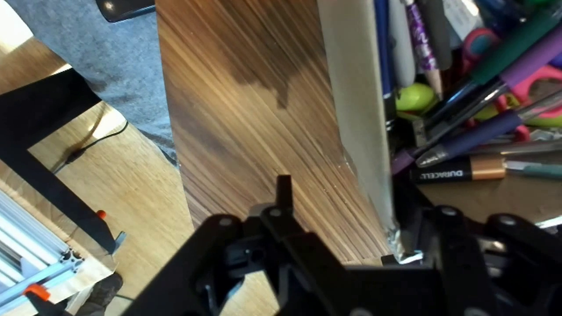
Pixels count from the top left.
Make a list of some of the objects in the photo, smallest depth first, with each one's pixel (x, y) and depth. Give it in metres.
green pen: [545, 18]; 0.131 m
lime green plastic object: [545, 18]; 0.131 m
blue pen: [388, 93]; 0.150 m
pink scissors: [476, 44]; 0.150 m
purple pen: [423, 49]; 0.151 m
green pen: [532, 169]; 0.162 m
lime green plastic object: [417, 96]; 0.164 m
Duracell battery: [464, 168]; 0.168 m

